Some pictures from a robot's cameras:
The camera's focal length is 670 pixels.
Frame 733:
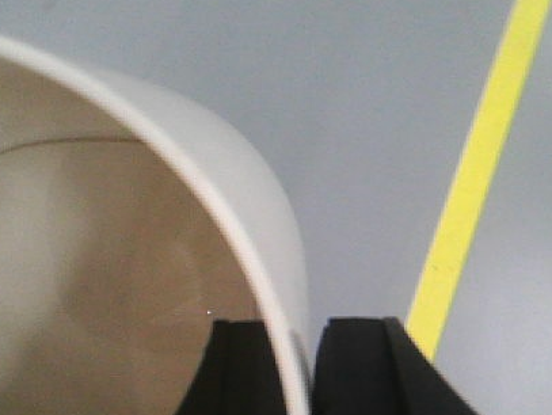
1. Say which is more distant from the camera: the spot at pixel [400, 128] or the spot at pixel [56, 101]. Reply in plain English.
Ranking the spot at pixel [400, 128] and the spot at pixel [56, 101] by depth, the farther comes out as the spot at pixel [400, 128].
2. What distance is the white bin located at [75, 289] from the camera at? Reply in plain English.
From where the picture was taken, the white bin located at [75, 289] is about 8.5 in away.
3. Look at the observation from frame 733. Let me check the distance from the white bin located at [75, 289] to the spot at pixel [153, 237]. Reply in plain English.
The distance separating the white bin located at [75, 289] and the spot at pixel [153, 237] is roughly 1.3 in.
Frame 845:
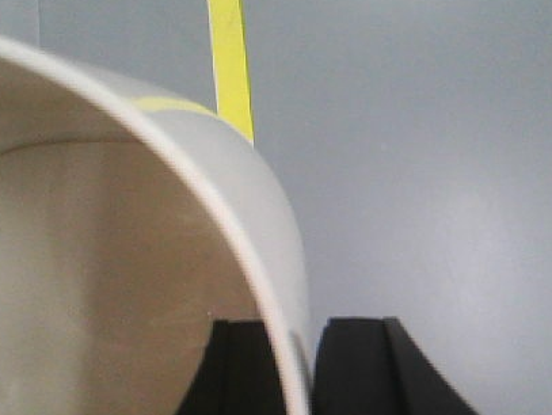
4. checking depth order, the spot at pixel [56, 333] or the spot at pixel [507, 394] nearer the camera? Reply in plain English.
Of the spot at pixel [56, 333] and the spot at pixel [507, 394], the camera is closer to the spot at pixel [56, 333].
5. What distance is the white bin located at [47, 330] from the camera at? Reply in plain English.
From the viewpoint of this photo, the white bin located at [47, 330] is 8.6 in away.
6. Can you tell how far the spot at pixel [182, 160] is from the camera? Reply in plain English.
The z-distance from the camera to the spot at pixel [182, 160] is 3.5 in.
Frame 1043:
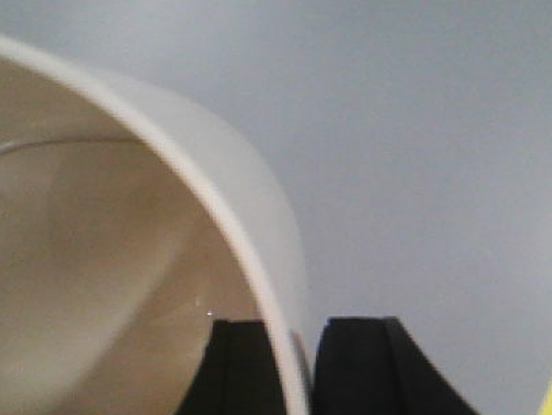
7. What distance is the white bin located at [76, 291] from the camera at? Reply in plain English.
The distance from the camera to the white bin located at [76, 291] comes out to 7.7 in.
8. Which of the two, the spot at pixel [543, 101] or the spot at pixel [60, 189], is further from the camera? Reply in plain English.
Of the two, the spot at pixel [543, 101] and the spot at pixel [60, 189], the farther is the spot at pixel [543, 101].
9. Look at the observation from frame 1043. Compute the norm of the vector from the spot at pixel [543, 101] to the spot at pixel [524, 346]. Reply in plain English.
The distance separating the spot at pixel [543, 101] and the spot at pixel [524, 346] is roughly 16.6 in.
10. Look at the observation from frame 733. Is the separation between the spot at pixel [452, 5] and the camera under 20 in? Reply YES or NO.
NO
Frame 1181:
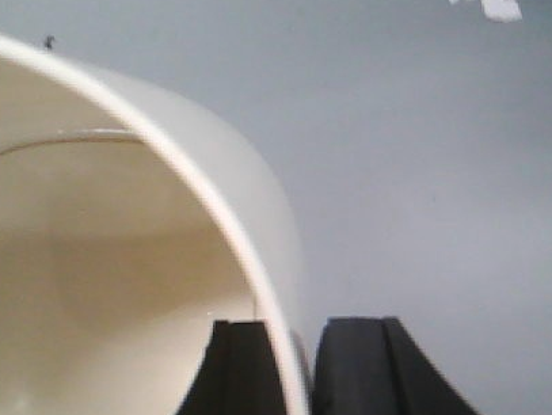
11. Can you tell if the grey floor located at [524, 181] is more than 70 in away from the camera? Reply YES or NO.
NO
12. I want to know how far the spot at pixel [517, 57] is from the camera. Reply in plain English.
The spot at pixel [517, 57] sits 49.9 in from the camera.
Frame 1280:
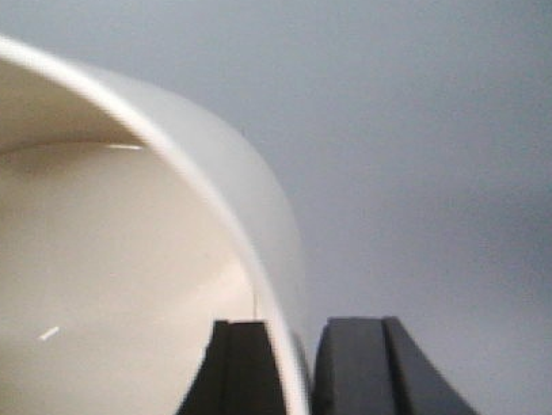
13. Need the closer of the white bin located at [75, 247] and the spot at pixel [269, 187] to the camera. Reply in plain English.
The nearer to the camera, of the white bin located at [75, 247] and the spot at pixel [269, 187], is the spot at pixel [269, 187].
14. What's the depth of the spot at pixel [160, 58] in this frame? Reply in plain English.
The distance between the lens and the spot at pixel [160, 58] is 47.8 in.
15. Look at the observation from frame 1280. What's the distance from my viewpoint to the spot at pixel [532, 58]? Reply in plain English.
The distance between the lens and the spot at pixel [532, 58] is 45.0 in.
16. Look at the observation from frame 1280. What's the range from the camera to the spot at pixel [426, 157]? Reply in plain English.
The z-distance from the camera to the spot at pixel [426, 157] is 43.9 in.
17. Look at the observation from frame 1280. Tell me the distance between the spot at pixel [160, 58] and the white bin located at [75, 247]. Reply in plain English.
Measured in 3D, the distance from the spot at pixel [160, 58] to the white bin located at [75, 247] is 42.8 in.
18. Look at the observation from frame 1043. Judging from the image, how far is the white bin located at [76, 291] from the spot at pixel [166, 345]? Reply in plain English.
The distance of the white bin located at [76, 291] from the spot at pixel [166, 345] is about 1.2 in.
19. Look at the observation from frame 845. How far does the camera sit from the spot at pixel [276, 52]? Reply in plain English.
The distance from the camera to the spot at pixel [276, 52] is 40.2 in.
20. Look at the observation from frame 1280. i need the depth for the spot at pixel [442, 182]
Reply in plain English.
By my estimate, the spot at pixel [442, 182] is 43.4 in from the camera.
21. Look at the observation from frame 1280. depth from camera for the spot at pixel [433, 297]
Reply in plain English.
The distance from the camera to the spot at pixel [433, 297] is 41.6 in.
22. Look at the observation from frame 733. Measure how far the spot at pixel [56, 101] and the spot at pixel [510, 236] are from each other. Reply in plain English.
A string stretched from the spot at pixel [56, 101] to the spot at pixel [510, 236] would measure 43.2 in.
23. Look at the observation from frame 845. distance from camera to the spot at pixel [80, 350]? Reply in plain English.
The spot at pixel [80, 350] is at a depth of 8.5 in.
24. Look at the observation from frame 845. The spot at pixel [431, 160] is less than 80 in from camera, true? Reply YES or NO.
YES
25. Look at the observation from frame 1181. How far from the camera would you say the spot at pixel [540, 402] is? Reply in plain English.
The camera sees the spot at pixel [540, 402] at a depth of 41.8 in.
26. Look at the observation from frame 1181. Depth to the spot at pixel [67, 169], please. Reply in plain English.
The distance from the camera to the spot at pixel [67, 169] is 6.7 in.
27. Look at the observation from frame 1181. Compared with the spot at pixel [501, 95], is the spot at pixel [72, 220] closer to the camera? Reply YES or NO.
YES
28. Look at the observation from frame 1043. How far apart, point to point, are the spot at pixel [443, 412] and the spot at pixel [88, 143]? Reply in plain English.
A straight line from the spot at pixel [443, 412] to the spot at pixel [88, 143] would be 5.0 in long.
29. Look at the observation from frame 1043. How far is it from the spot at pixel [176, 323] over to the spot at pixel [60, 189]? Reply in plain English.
Between the spot at pixel [176, 323] and the spot at pixel [60, 189], the distance is 1.9 in.
